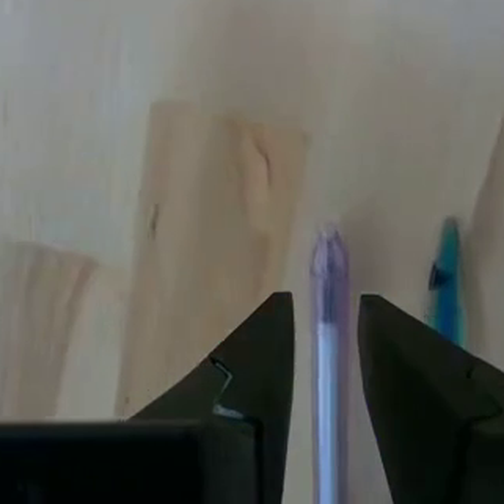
(1) Which way does the blue-green pen near x=448, y=278 travel if it's shoved outward, away from the photo's middle, right or left?
Solution: Right.
(2) If a detector's box for the blue-green pen near x=448, y=278 landed squarely on the thin purple pen near x=328, y=292, is the box displaced to the left or right of where it belongs?
Solution: Left.
(3) Were the thin purple pen near x=328, y=292 exchanged with an item placed at the very middle of the picture, in which direction, right or left, would the thin purple pen near x=328, y=292 be carried?
Solution: Left.
